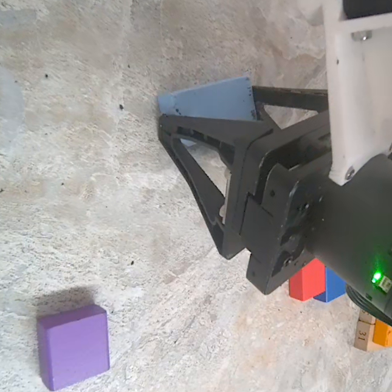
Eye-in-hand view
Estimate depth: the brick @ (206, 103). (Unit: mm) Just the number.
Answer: 239
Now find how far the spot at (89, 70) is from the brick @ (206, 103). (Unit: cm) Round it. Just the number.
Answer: 6
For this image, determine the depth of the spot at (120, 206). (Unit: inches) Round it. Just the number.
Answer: 9
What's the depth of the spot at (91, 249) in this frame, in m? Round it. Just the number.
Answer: 0.22
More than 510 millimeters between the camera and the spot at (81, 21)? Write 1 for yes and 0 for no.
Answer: 0
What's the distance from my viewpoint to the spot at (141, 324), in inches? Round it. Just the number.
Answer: 10
